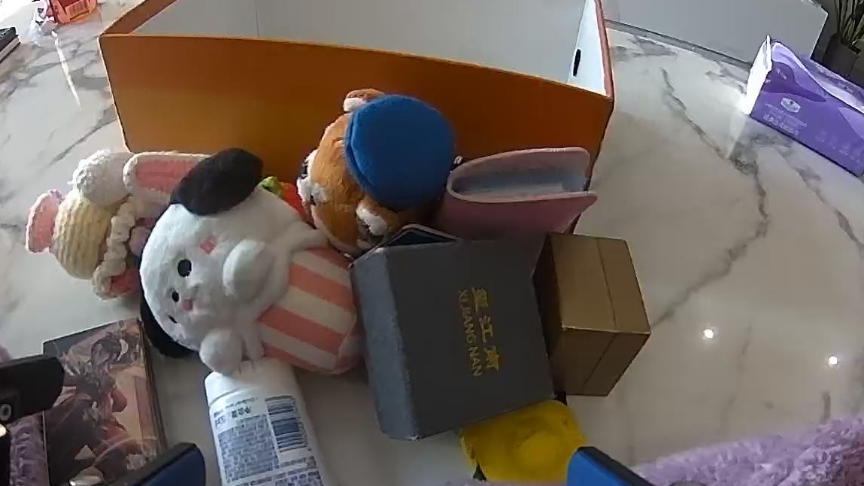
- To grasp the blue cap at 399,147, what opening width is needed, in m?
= 0.04
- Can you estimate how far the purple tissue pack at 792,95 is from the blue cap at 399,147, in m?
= 0.47
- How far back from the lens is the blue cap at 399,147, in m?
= 0.20
